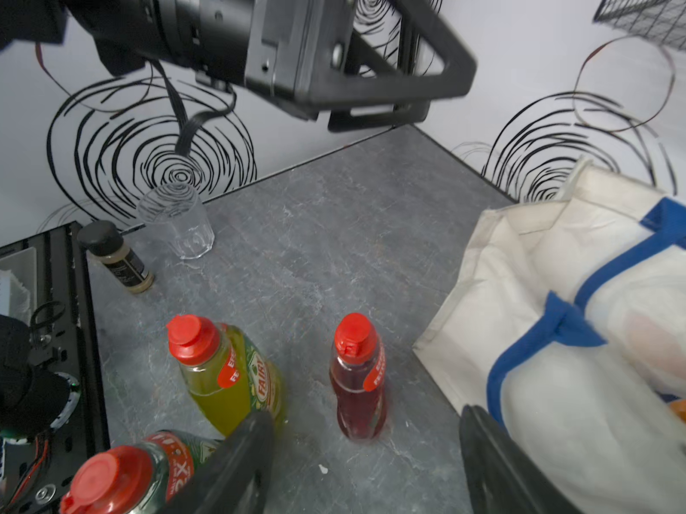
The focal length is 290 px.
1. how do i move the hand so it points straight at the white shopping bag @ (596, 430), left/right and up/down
right 17.5 centimetres and down 12.2 centimetres
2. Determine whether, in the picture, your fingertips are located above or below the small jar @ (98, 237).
below
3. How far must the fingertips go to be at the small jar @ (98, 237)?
about 43.7 centimetres
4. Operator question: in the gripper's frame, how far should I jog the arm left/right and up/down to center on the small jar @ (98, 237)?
left 34.0 centimetres and down 5.3 centimetres
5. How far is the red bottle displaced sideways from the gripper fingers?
left 0.6 centimetres
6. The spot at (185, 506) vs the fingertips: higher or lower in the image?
lower
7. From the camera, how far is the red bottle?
about 19.8 centimetres
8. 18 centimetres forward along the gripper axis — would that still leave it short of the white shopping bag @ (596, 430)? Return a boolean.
false
